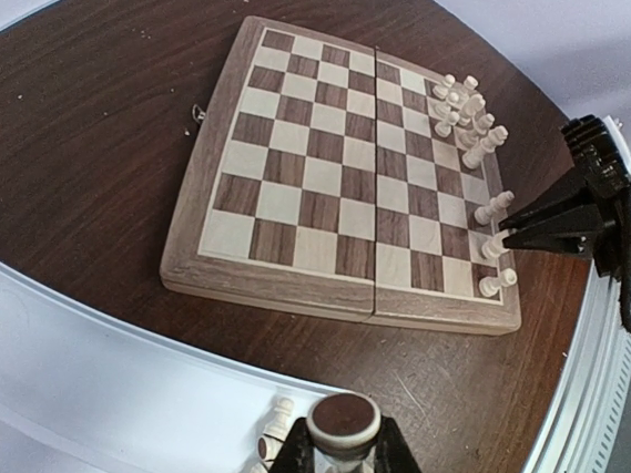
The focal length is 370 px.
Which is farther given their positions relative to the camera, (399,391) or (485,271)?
(485,271)

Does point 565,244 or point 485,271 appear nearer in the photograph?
point 565,244

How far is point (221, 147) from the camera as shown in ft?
0.880

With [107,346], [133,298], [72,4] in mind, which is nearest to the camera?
[107,346]

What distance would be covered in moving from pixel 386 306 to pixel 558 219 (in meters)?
0.139

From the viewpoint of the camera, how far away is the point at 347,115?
31.7cm

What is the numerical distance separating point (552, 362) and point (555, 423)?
0.203ft

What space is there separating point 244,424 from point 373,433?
0.541ft

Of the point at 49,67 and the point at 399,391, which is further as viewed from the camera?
the point at 49,67

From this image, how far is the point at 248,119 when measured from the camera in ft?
0.938

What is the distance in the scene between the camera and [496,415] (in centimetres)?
26.5

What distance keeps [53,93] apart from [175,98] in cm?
12.2

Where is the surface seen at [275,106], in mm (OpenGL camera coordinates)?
(-34, 108, -299)

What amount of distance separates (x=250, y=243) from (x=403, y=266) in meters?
0.112

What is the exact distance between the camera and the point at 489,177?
341 millimetres

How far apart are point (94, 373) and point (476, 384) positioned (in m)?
0.286

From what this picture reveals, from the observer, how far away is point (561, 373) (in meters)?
0.301

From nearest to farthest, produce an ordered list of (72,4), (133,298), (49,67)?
(133,298), (49,67), (72,4)

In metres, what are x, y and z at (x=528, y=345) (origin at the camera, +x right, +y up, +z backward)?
(0.200, -0.103, -0.303)

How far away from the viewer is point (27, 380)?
18.2cm

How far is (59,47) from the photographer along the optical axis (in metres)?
0.294

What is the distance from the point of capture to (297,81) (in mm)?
318

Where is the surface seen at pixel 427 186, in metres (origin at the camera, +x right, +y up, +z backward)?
(0.096, 0.043, -0.309)
